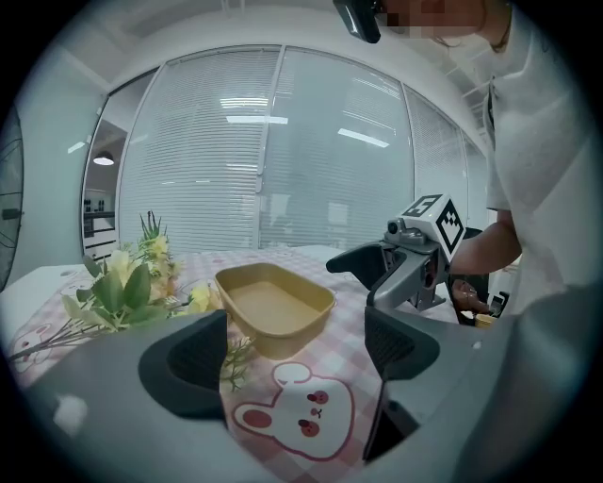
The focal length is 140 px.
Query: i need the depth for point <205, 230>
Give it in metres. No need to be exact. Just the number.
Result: 0.73
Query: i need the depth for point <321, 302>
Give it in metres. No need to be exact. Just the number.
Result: 0.20
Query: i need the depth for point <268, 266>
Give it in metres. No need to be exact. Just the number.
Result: 0.27
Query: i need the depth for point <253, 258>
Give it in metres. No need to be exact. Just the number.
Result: 0.45
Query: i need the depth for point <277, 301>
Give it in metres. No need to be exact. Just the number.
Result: 0.23
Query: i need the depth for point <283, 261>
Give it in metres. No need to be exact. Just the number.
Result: 0.45
